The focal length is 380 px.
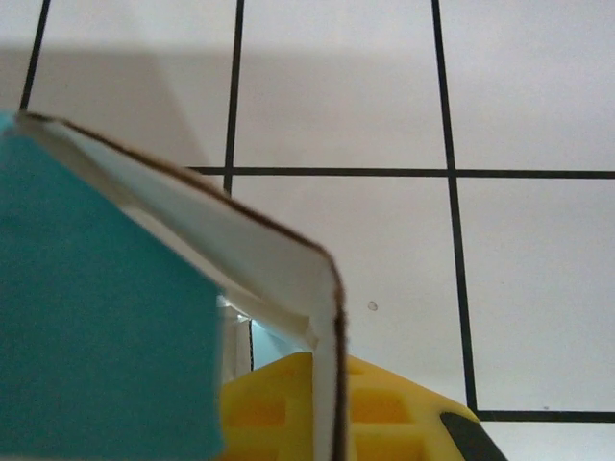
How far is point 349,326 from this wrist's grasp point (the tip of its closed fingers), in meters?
0.062

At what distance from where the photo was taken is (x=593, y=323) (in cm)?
15.3

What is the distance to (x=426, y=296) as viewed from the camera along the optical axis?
6.13 inches

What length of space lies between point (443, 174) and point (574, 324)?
81mm

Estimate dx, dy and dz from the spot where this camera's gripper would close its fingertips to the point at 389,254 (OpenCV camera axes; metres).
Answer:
(0.033, -0.026, 0.067)

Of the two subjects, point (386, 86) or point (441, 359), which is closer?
point (441, 359)

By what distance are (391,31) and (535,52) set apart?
0.234ft

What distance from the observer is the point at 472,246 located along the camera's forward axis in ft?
0.528

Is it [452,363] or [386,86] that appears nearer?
[452,363]

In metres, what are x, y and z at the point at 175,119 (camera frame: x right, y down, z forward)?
(-0.062, -0.054, 0.176)

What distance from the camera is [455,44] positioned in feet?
0.609

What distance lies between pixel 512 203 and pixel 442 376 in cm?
8.1

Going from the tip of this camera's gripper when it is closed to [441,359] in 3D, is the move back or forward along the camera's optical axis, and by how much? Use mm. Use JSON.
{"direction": "forward", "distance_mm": 57}

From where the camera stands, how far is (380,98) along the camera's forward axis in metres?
0.179

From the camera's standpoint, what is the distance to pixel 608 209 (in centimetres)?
16.5

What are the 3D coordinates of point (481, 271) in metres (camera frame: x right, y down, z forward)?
(0.073, 0.015, 0.158)

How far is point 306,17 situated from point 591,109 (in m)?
0.144

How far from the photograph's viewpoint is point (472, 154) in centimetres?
17.1

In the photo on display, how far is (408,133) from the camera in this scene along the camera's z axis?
17.4 cm

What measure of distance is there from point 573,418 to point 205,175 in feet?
0.585

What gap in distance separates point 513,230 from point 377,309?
2.72 inches

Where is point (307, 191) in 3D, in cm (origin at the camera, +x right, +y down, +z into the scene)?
(0.0, -1.9, 16.7)

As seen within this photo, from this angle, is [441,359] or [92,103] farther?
[92,103]

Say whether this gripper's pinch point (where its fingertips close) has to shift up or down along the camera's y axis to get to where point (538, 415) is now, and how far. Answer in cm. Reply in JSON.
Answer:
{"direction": "down", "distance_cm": 3.5}

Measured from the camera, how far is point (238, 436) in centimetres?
5.7
